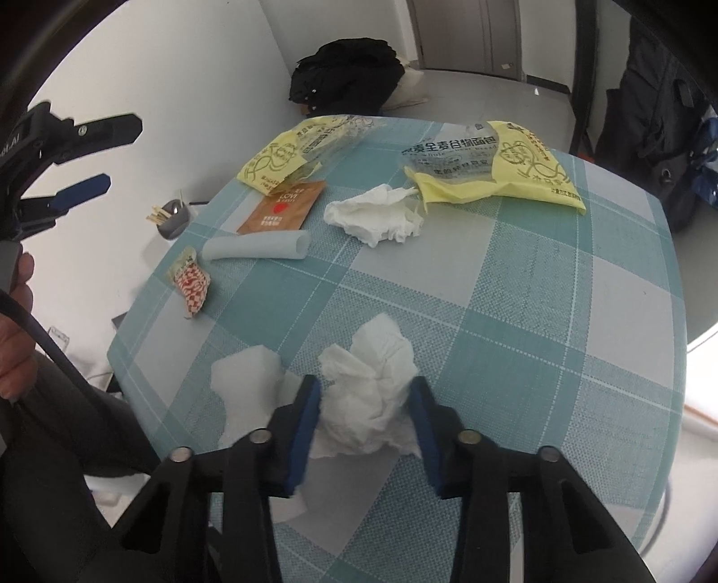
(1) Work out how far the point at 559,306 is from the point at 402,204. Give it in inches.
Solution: That's roughly 4.4 in.
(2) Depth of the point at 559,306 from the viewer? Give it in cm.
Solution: Estimated at 12.7 cm.
